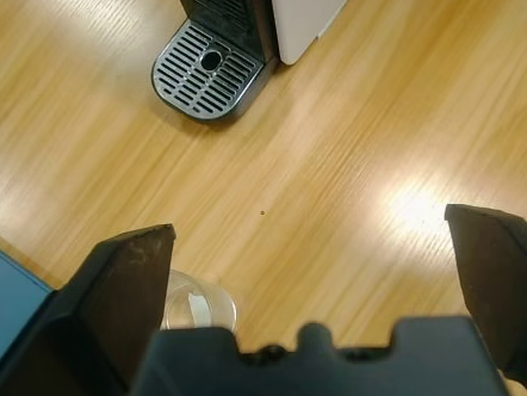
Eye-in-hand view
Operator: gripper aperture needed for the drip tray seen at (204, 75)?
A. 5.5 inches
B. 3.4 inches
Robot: B
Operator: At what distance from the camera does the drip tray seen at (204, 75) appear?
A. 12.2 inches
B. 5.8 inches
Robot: A
